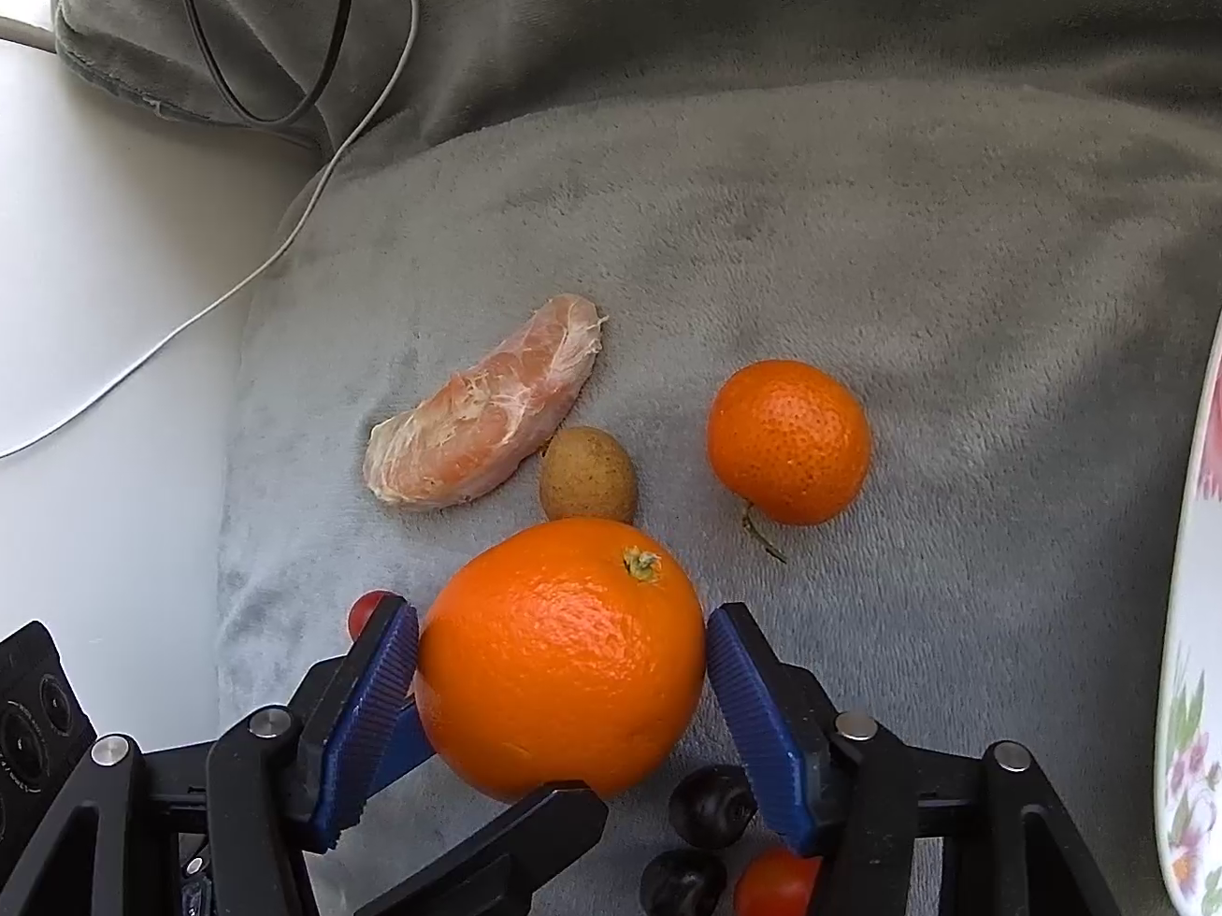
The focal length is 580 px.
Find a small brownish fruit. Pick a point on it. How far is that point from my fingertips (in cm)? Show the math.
Where the fingertips would meet: pixel (560, 622), depth ≈ 12.9 cm
Small brownish fruit: pixel (586, 466), depth ≈ 14.1 cm
Ahead = object depth − fingertip depth = 14.1 − 12.9 = 1.2 cm
Right of the fingertips ≈ 0.6 cm
Down from the fingertips ≈ -3.6 cm
Total distance = √(ahead² + right² + down²) = √(1.2² + 0.6² + (-3.6)²) = 3.8 cm
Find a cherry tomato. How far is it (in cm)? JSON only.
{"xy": [773, 893], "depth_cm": 9.9}
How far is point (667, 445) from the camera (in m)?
0.150
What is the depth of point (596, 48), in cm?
16.6
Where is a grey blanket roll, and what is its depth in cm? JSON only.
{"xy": [955, 141], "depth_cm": 10.5}
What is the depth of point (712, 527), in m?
0.141
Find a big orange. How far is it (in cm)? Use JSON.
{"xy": [560, 651], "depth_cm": 10.0}
